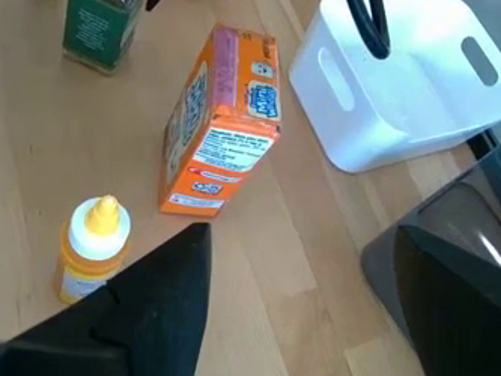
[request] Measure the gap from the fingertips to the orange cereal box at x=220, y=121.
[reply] 15.4 cm.
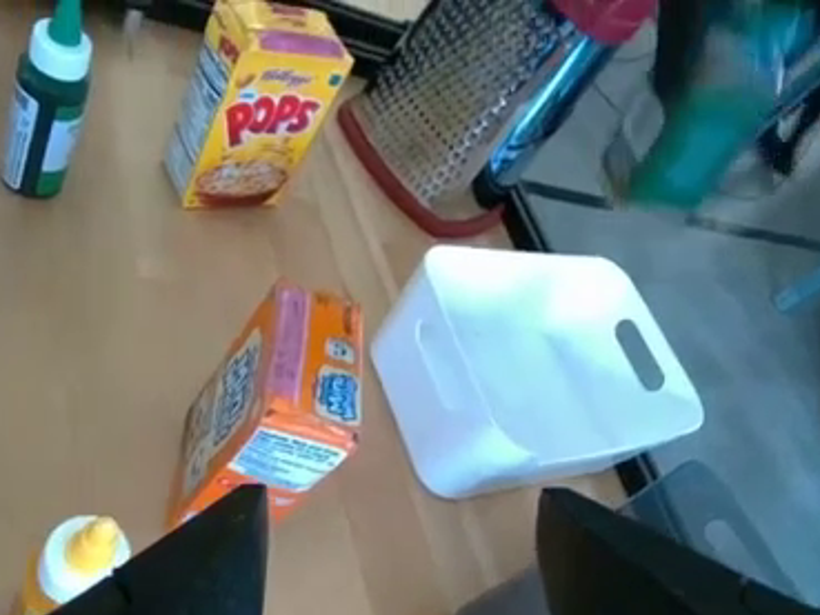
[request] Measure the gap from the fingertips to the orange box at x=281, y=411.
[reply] 15.8 cm.
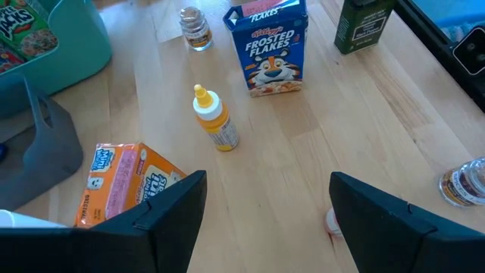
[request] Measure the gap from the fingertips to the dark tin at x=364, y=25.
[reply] 30.0 cm.
